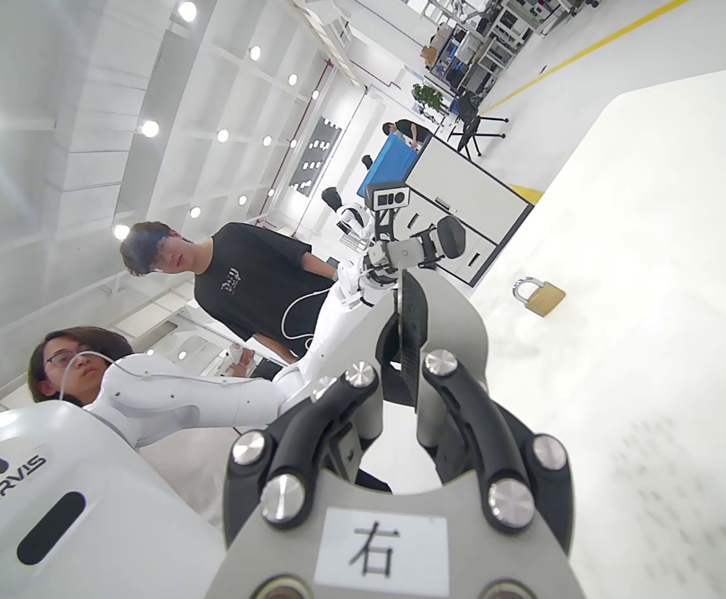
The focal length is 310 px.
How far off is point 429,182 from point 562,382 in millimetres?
1779

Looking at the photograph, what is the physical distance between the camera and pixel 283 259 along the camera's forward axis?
47.58 inches

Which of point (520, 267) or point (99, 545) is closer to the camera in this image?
point (99, 545)

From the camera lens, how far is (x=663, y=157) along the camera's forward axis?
0.326m

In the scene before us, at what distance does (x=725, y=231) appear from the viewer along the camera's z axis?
22.5 cm

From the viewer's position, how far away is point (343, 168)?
5773mm

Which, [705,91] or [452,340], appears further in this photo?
[705,91]

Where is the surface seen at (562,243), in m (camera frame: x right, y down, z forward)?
(0.296, -0.083, 0.437)

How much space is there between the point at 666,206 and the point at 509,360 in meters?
0.252

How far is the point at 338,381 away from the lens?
0.087 metres

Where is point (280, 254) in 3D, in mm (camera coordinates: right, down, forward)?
(-311, -170, 1206)

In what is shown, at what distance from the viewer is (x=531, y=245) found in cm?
51.9

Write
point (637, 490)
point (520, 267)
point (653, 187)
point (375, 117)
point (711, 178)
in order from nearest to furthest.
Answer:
point (637, 490)
point (711, 178)
point (653, 187)
point (520, 267)
point (375, 117)

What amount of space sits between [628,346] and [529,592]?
312mm

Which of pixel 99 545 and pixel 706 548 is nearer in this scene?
pixel 706 548

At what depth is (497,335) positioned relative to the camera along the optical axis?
1.603ft

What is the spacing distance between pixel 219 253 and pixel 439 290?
3.996 ft

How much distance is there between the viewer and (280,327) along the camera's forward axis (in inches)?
47.09

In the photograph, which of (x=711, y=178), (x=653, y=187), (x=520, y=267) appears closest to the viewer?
(x=711, y=178)

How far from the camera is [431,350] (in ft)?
0.322

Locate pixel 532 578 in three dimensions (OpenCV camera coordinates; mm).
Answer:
(27, 45, 46)

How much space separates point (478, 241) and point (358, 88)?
5024 mm

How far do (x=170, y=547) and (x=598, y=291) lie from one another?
1.792ft
